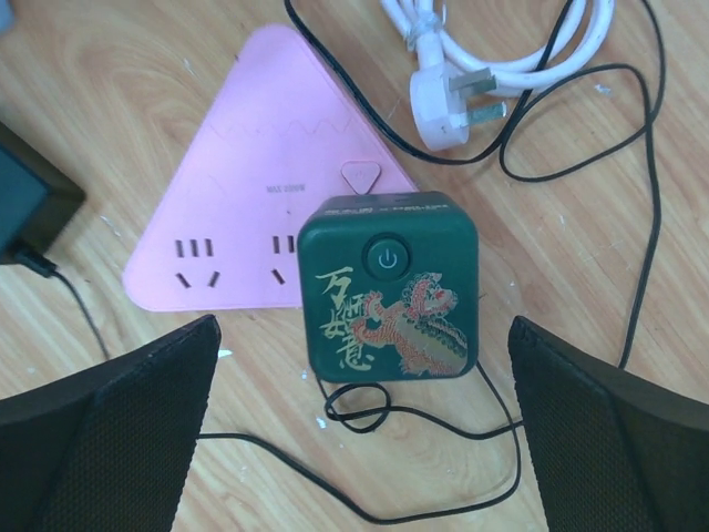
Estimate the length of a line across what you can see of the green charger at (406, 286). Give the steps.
True span ≈ 5.5 cm
Opposite edges: (301, 291), (477, 283)
Apparent span = √((477 − 301)² + (291 − 283)²) = 176 px
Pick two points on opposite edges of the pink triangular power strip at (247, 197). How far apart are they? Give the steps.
True span ≈ 12.7 cm
Opposite edges: (140, 305), (348, 97)
Apparent span = √((348 − 140)² + (305 − 97)²) = 294 px
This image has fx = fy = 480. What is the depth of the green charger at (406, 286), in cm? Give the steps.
Depth = focal length × true span / apparent span = 480 × 5.5 / 176 = 15.0 cm
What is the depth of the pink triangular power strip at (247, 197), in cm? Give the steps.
Depth = focal length × true span / apparent span = 480 × 12.7 / 294 = 20.7 cm
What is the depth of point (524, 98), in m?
0.226
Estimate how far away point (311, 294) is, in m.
0.149
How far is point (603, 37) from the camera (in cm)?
21.5
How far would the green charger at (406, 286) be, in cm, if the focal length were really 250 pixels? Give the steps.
Depth = focal length × true span / apparent span = 250 × 5.5 / 176 = 7.8 cm
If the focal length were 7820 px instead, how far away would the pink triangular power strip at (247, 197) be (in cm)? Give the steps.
Depth = focal length × true span / apparent span = 7820 × 12.7 / 294 = 337.8 cm
